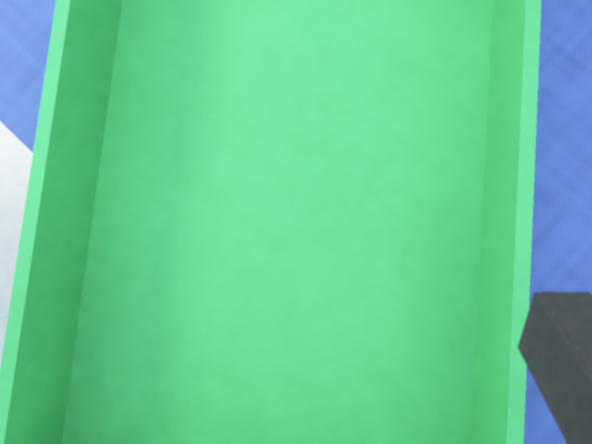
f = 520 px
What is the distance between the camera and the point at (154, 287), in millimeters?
212 mm or so.

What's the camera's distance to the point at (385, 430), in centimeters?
19.9 cm, roughly.

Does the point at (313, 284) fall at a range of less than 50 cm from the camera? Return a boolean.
True

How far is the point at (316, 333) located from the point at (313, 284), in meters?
Somewhere around 0.019 m.

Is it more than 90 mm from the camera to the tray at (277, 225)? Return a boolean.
True

